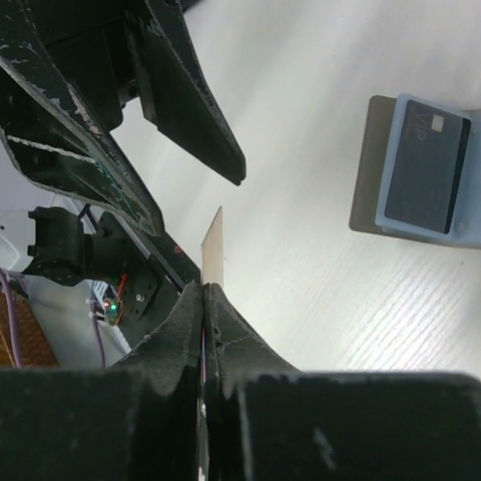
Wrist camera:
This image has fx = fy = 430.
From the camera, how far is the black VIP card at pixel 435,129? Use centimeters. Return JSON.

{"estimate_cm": 30.5}

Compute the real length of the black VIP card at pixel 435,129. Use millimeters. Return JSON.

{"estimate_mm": 84}

